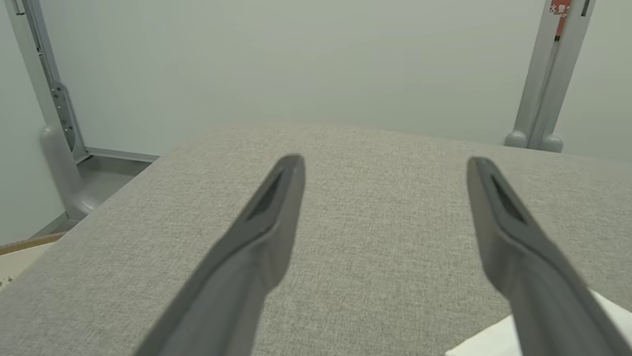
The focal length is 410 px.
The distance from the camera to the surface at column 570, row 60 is twenty-five inches.
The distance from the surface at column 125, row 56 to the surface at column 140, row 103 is four inches.
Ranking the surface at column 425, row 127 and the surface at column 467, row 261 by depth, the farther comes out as the surface at column 425, row 127.
